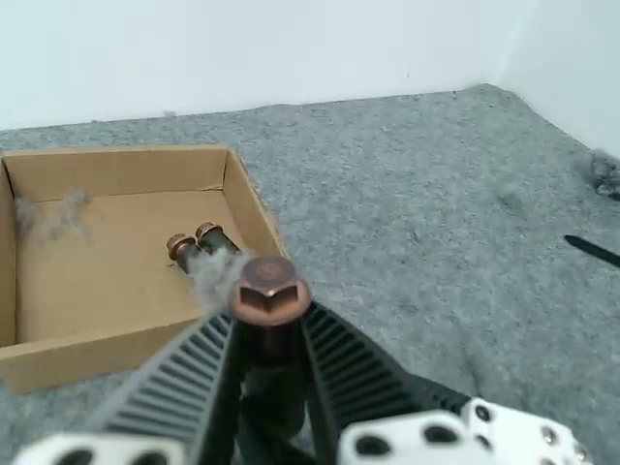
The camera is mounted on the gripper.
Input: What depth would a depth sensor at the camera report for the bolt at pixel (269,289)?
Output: 12cm
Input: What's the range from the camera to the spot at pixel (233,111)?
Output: 58cm
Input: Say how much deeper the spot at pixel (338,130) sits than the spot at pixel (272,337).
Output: 47cm
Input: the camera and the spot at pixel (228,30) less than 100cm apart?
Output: yes
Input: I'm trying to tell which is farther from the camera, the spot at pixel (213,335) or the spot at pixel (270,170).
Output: the spot at pixel (270,170)
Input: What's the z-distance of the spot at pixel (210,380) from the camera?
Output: 9cm
